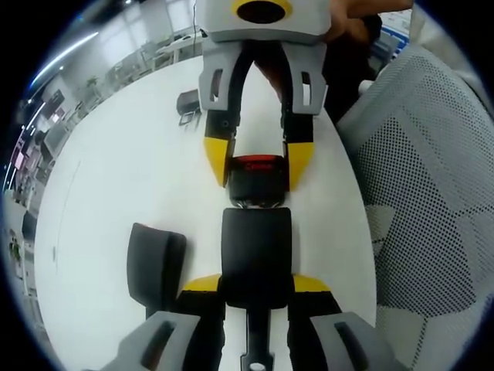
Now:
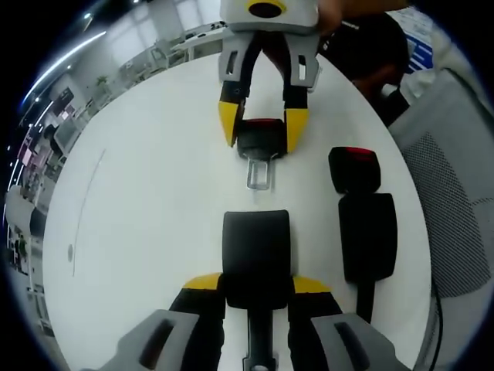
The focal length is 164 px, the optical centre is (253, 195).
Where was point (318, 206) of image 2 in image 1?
[213, 213]
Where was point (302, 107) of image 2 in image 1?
moved
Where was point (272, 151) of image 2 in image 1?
moved
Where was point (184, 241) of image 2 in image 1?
[115, 237]
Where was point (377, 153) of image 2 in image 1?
hidden
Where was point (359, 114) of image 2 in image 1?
hidden
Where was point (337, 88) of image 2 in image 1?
hidden
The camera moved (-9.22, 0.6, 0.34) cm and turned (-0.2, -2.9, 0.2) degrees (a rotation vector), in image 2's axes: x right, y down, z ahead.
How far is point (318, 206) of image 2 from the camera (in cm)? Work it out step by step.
In image 1: (213, 213)
Lens distortion: small
With the camera's turn undone = (213, 213) rotated by (0.2, 2.9, -0.2) degrees = (222, 212)
Shift in x = 222 − 318 = -96 px
Pixels from centre = 222 − 253 = -31 px
Depth = (focal length × move right − pixels from centre × move ahead) / shift = (164 × (-9.22) − (-31) × 0.34) / (-96) = (-1512.08 − (-10.54)) / (-96) = -1501.54 / (-96) = 15.6 cm
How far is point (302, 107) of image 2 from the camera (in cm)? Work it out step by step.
In image 1: it moved, so can't triangulate
Estimated depth ≈ 13.2 cm
